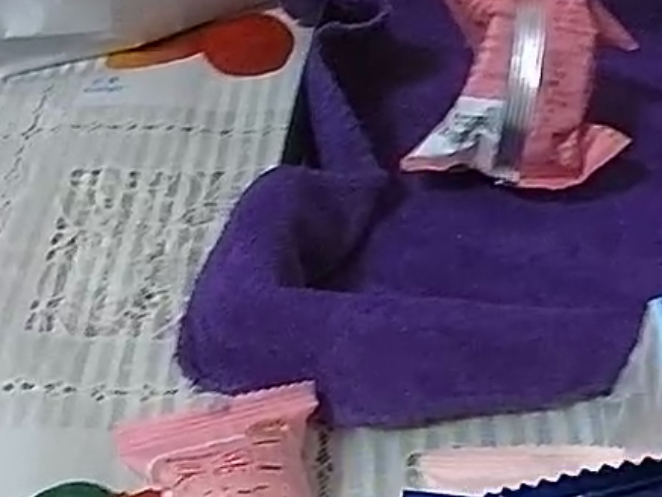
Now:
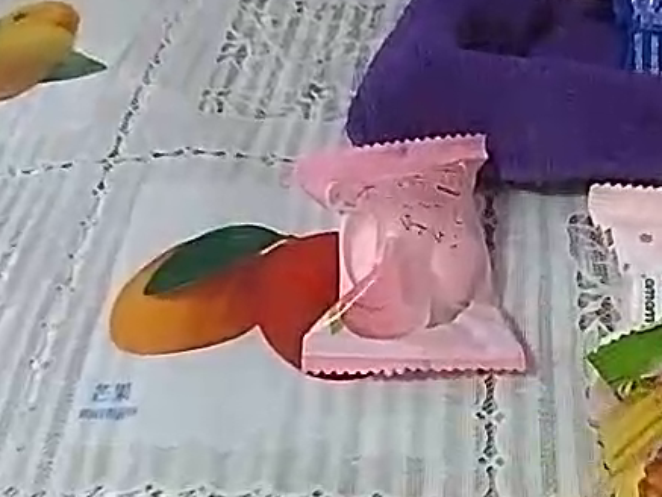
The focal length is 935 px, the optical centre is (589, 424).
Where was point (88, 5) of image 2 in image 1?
out of view
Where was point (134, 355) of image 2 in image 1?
out of view
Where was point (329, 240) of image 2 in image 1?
out of view
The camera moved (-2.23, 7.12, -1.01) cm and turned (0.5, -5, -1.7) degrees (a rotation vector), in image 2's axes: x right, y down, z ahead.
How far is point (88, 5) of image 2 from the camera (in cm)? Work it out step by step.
In image 1: out of view, so can't triangulate
Depth by eye ~ 31.2 cm
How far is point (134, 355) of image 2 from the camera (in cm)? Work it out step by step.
In image 1: out of view, so can't triangulate
Depth by eye ~ 22.3 cm
